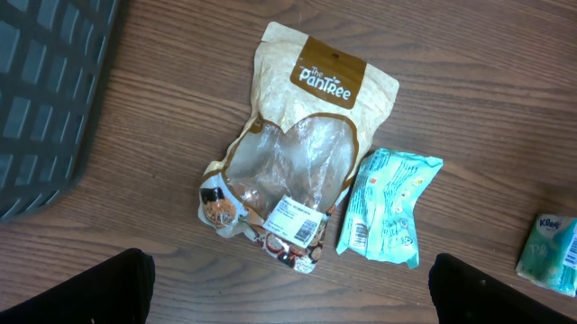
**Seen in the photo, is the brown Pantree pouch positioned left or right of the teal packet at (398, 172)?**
Left.

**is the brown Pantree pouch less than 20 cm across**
Yes.

